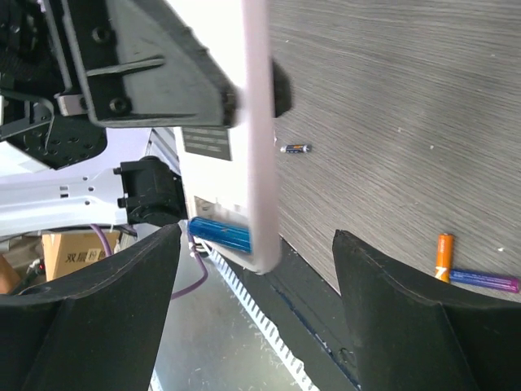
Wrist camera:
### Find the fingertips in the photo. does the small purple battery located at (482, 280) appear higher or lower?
Lower

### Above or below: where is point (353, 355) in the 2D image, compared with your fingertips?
Below

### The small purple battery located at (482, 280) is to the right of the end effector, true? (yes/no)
Yes

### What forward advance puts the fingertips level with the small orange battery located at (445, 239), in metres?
About 0.053 m

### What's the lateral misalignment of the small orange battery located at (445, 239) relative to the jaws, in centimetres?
Right by 14.9 cm

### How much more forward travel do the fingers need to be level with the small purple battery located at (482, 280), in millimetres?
About 20 mm

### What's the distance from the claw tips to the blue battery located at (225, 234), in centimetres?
About 2.0 cm

